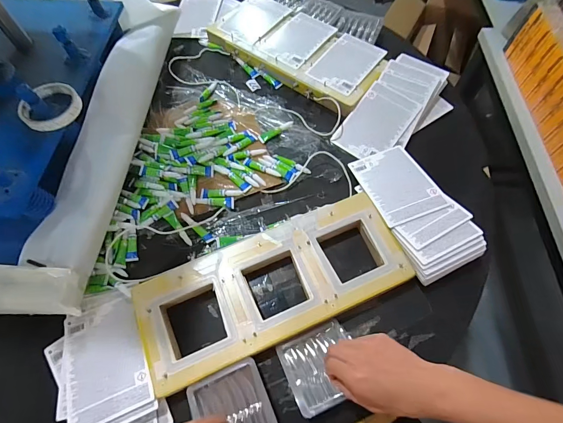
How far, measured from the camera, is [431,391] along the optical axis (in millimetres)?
325

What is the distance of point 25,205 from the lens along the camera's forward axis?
458mm

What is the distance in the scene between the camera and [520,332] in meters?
1.244

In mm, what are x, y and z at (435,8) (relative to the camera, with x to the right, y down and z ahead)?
(697, -922, 1433)

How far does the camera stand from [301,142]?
665 millimetres

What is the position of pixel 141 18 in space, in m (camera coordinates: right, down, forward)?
(-0.301, -0.415, 0.681)

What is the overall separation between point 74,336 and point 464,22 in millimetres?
1670

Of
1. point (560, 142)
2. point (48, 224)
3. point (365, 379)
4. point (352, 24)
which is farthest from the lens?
point (352, 24)

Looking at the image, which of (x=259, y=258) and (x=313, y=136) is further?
(x=313, y=136)

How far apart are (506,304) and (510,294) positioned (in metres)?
0.107

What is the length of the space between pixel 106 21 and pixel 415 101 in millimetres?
641

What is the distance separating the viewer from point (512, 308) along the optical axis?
1291mm

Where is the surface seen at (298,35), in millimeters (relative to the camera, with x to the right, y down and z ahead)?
(40, -420, 754)

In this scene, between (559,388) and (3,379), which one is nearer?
(3,379)

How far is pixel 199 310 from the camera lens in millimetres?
524

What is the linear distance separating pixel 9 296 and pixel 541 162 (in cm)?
96.7

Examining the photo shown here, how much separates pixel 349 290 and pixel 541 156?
20.10 inches

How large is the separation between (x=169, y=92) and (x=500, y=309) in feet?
4.629

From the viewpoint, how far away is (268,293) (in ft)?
1.742

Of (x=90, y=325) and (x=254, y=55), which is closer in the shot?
(x=90, y=325)

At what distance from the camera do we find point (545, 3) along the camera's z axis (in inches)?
26.42

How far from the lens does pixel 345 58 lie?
0.713 m

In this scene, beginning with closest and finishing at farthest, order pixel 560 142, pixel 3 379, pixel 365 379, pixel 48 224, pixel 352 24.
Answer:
pixel 365 379, pixel 48 224, pixel 3 379, pixel 560 142, pixel 352 24
